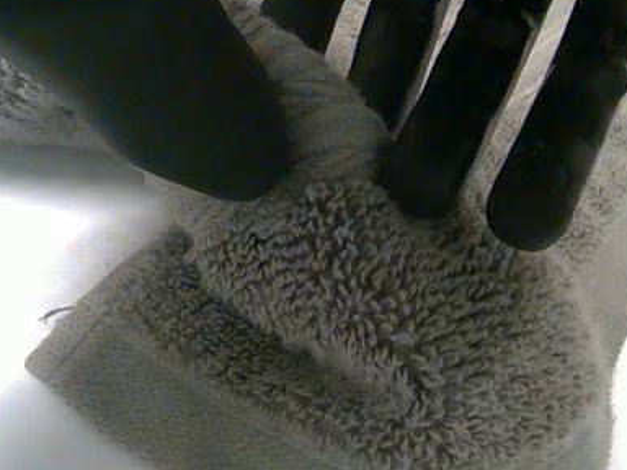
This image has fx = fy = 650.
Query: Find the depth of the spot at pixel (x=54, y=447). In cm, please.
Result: 11.9 cm
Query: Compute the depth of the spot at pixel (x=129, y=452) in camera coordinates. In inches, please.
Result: 4.9 in
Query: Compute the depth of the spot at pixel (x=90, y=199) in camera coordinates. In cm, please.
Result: 15.1 cm
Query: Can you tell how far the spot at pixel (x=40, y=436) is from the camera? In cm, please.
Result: 12.0 cm
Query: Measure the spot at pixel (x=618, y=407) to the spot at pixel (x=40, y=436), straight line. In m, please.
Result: 0.139 m
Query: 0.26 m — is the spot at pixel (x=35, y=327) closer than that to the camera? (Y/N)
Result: Y
